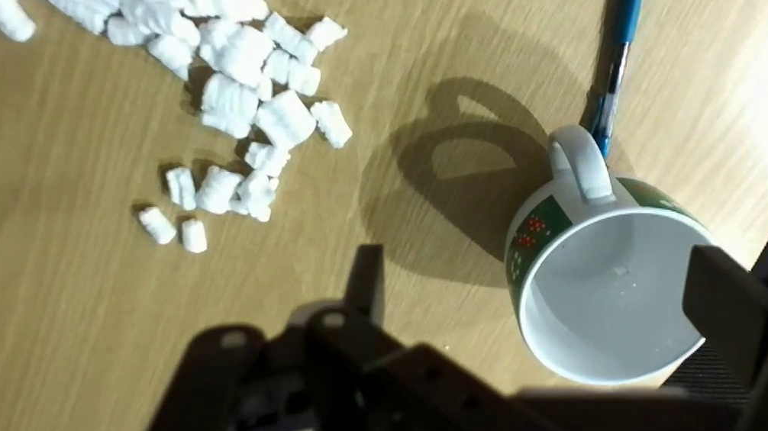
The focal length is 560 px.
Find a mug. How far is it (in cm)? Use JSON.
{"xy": [605, 236], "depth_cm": 39.0}
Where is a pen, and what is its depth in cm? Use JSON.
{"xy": [628, 13], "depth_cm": 32.5}
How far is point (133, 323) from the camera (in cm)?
40.4
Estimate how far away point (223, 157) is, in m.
0.353
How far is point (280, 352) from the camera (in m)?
0.112
